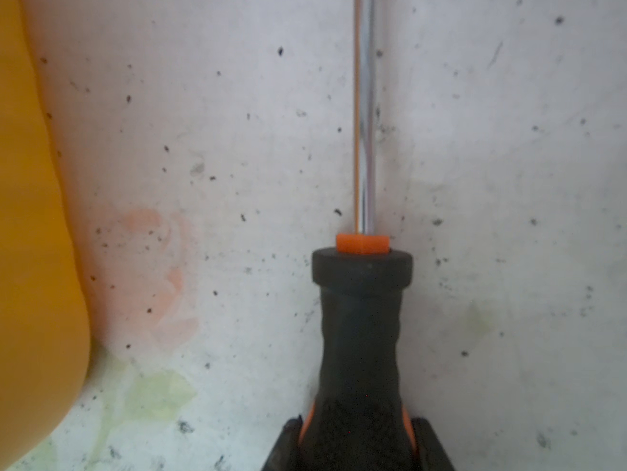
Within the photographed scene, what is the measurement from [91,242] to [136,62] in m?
0.053

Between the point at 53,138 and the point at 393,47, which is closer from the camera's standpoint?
the point at 393,47

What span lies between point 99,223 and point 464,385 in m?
0.119

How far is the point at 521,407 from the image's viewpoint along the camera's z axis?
8.4 centimetres

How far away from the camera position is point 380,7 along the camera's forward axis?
82 millimetres

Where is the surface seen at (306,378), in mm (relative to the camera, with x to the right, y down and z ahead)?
(-2, 41, 98)

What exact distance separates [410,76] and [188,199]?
2.77 inches

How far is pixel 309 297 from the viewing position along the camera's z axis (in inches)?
3.73

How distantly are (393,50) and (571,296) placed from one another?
0.078m

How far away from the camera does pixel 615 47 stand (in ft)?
0.228

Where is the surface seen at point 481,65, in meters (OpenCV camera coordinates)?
(0.043, -0.040, 0.077)

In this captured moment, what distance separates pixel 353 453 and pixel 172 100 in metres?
0.098

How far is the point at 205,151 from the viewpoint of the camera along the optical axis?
0.321 feet

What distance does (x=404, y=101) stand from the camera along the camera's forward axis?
83 mm

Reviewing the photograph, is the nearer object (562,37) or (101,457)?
(562,37)

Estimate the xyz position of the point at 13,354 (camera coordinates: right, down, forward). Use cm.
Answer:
(-7.0, 2.6, 8.6)

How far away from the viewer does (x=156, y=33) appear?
3.82 inches

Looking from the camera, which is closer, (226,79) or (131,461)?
(226,79)

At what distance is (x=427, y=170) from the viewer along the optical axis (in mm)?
83

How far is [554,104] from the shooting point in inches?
2.92

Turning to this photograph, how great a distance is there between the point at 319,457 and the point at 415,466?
0.076 feet
